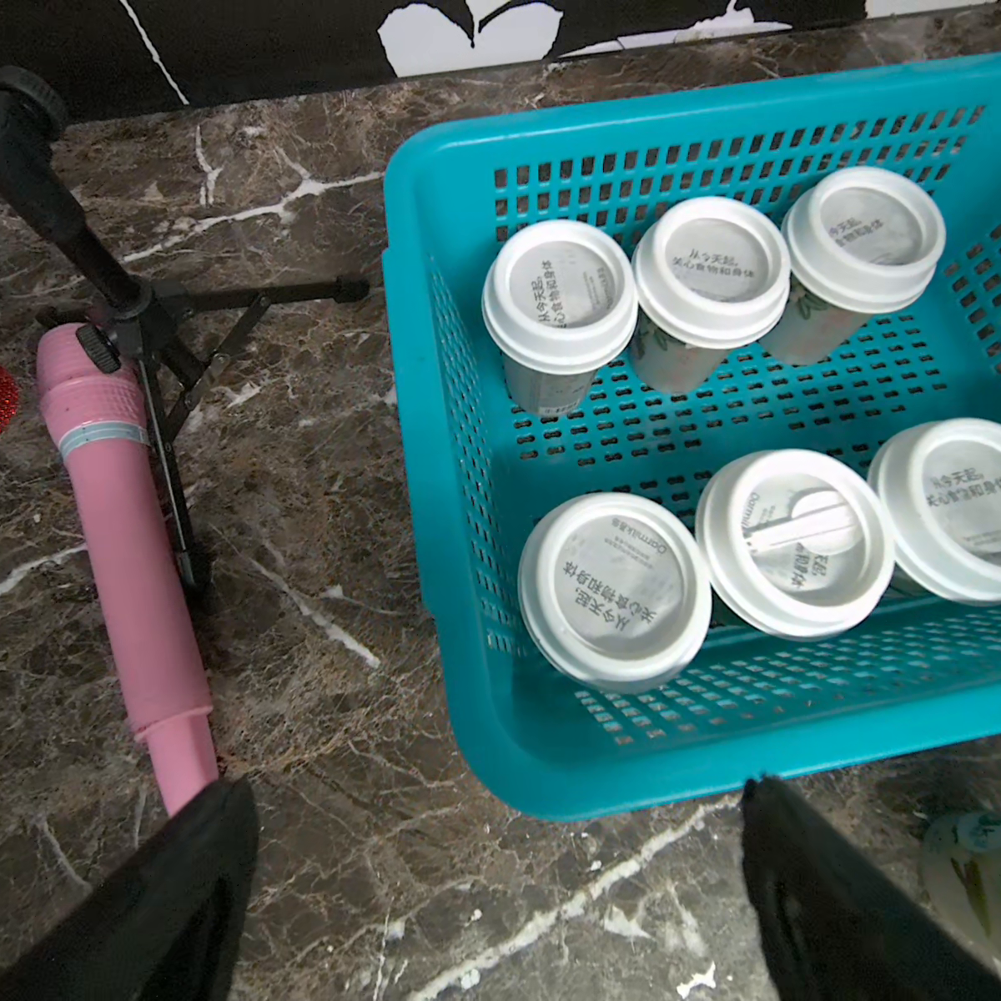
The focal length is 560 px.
Find the depth of the black tripod stand near 61,209. Round it.
Answer: 20 centimeters
For the yogurt cups near 613,590, is its width over 5 centimeters? Write 1 for yes and 0 for no.
Answer: 1
Could you estimate how far the pink slim bottle near 117,518 is from the camera? Round it.
Answer: 26 centimeters
Give the depth of the yogurt cups near 613,590 relative to the camera. Round it.
Answer: 21 centimeters
